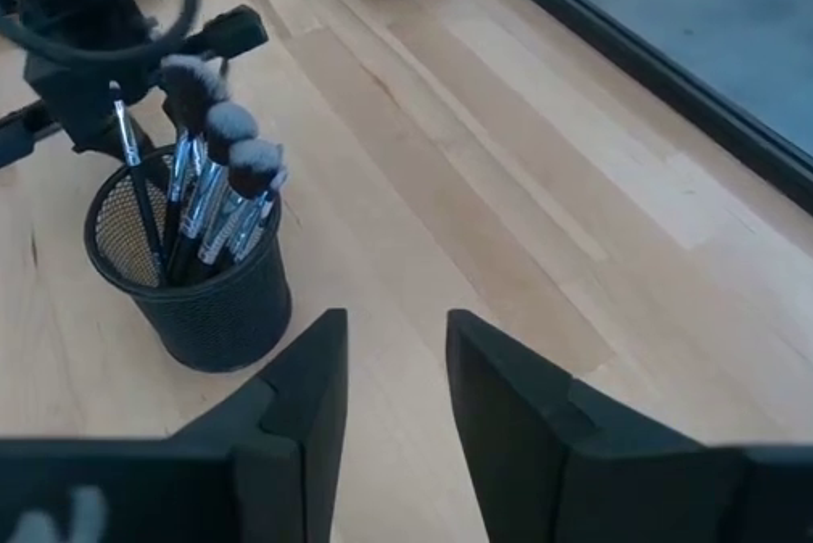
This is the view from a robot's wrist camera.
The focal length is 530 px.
**Question:** what's the forward distance to the thin brush seen at x=148, y=223 from the fingertips along the gripper's pointing direction
a. 11.1 in
b. 6.3 in
c. 3.5 in
d. 2.0 in
**Answer:** b. 6.3 in

